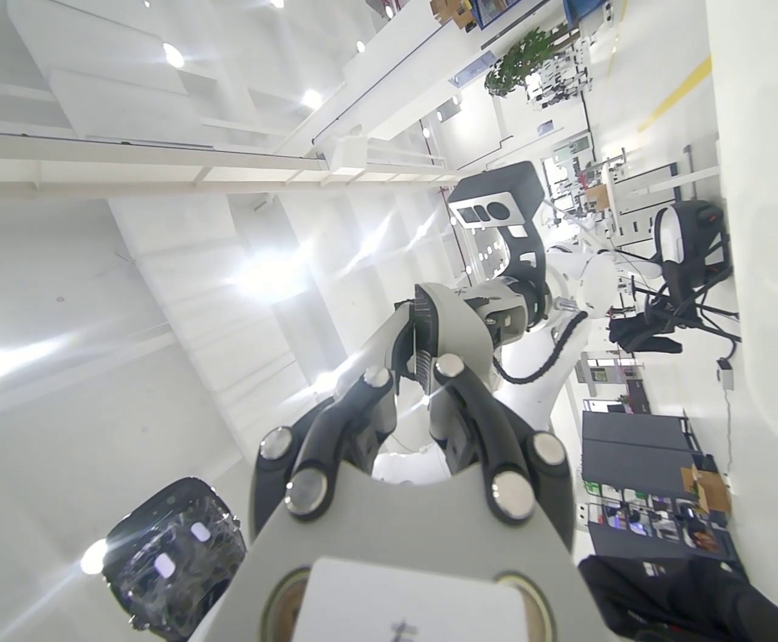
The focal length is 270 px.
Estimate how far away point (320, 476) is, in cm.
6.1
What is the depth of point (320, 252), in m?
4.914
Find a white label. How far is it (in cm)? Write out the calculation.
Pixel: (352, 600)
Edge pixels: (304, 600), (522, 600)
Span in the image = 522 - 304 = 218 px
Actual span: about 3.7 cm
Depth = focal length * actual span / span in the image = 270 * 3.7 / 218 = 4.6 cm
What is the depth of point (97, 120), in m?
2.560
